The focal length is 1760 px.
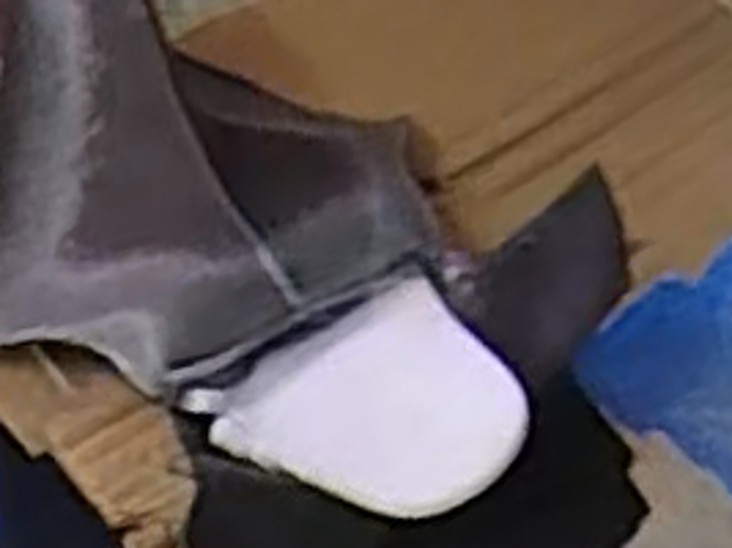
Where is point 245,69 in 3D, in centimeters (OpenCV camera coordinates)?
(-4.1, -7.0, 59.6)

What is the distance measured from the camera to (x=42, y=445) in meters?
0.50

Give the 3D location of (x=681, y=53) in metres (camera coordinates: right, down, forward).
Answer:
(0.112, -0.079, 0.634)

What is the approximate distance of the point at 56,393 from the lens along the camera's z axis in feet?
1.67

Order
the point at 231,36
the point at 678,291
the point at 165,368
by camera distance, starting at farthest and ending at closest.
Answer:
the point at 231,36 > the point at 678,291 > the point at 165,368

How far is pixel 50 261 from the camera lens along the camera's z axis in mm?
515

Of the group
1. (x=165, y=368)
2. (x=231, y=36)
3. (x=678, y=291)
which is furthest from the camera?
(x=231, y=36)

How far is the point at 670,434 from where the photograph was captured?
51.3cm

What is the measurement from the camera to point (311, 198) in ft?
1.70

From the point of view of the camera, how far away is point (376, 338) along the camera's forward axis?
0.50 meters

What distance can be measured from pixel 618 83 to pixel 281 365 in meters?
0.19

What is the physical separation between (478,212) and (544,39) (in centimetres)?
7.3

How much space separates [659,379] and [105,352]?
165 mm

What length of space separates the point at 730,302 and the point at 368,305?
11.9 centimetres

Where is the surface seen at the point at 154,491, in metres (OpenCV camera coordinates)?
(-0.059, 0.061, 0.490)

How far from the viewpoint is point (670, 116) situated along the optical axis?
61.7cm

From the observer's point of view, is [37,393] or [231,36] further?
[231,36]

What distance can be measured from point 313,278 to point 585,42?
0.17 metres

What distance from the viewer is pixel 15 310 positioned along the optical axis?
507mm

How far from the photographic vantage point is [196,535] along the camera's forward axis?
0.44 metres

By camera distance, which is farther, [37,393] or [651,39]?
[651,39]

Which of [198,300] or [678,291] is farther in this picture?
[678,291]
